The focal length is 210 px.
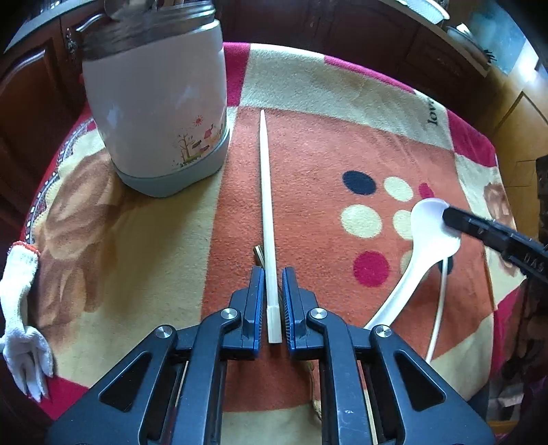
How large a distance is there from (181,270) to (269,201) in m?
0.08

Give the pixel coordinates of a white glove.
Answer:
(21, 308)

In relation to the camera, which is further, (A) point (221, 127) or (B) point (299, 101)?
(B) point (299, 101)

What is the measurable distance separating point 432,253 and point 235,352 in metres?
0.17

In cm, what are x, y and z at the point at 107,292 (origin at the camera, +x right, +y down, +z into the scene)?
(-11.2, 4.7, 10.8)

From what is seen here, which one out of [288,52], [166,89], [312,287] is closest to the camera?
[166,89]

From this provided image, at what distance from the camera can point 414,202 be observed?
18.5cm

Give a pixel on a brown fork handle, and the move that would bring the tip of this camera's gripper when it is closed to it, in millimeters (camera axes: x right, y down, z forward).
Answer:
(258, 253), offset (-8, -16, 7)

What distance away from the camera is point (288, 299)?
9.2 centimetres

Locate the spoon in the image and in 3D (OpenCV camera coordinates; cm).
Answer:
(428, 240), at (13.7, 1.4, 14.7)

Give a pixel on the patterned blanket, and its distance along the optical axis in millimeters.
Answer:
(308, 154), 187 millimeters

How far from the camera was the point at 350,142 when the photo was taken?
0.671 ft

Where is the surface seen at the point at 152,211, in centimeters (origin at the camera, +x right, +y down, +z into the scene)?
(-8.8, -0.9, 14.0)

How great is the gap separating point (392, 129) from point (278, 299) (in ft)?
0.83

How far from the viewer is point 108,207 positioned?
0.445 feet

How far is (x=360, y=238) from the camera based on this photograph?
0.510ft

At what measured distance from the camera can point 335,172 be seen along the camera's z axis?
18.2cm

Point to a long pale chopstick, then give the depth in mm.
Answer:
(265, 192), 157 mm

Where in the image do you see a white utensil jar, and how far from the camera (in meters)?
(154, 113), 0.090 meters

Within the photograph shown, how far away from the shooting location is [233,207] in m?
0.15

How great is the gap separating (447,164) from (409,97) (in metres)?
0.12

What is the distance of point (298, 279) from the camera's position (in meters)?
0.13
